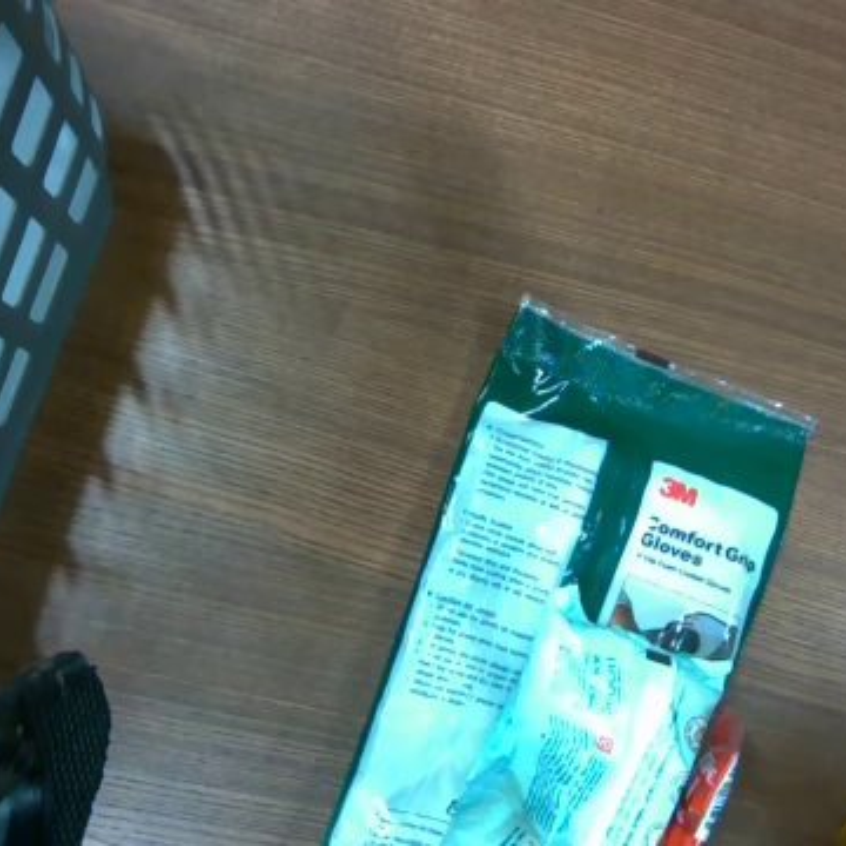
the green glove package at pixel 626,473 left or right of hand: right
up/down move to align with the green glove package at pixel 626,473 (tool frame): 3.1 in down
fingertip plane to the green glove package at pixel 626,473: 7.6 in
